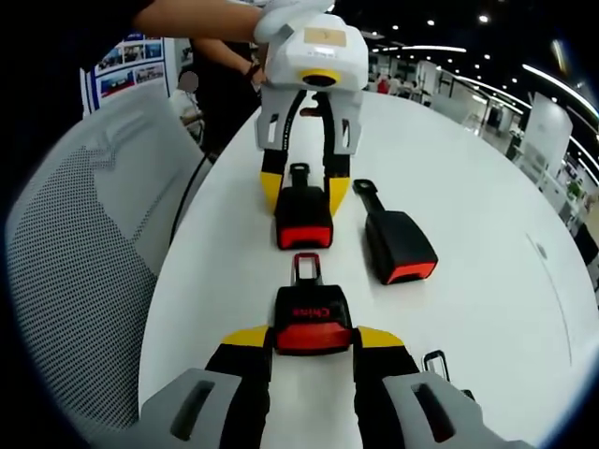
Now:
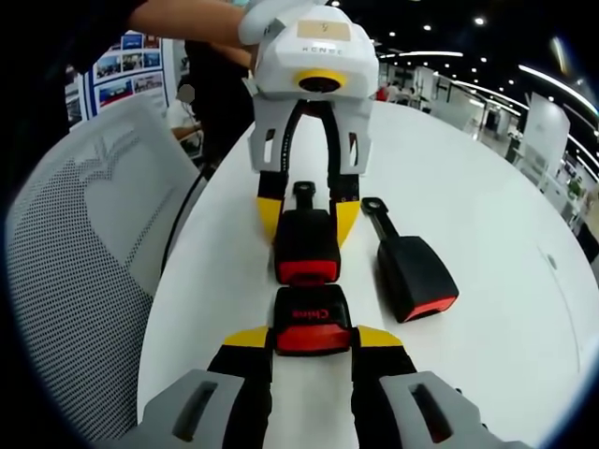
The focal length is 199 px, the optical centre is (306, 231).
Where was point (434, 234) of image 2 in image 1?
[421, 214]
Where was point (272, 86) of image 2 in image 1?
[280, 79]
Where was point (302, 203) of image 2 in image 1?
[298, 181]
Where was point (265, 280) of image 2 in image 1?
[264, 245]
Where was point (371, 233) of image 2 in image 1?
[360, 207]
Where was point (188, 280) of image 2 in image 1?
[195, 247]
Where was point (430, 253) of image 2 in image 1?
[413, 226]
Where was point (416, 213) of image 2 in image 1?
[405, 195]
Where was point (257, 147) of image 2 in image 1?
[263, 128]
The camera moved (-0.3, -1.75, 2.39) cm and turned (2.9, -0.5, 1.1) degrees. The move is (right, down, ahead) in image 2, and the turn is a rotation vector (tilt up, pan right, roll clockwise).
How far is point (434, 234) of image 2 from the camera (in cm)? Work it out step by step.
Match in image 1: (421, 214)
Lens distortion: too large to triangulate
Estimated depth ≈ 20.1 cm
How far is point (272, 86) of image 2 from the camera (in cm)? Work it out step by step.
Match in image 1: (280, 79)
Lens distortion: too large to triangulate
Estimated depth ≈ 9.8 cm
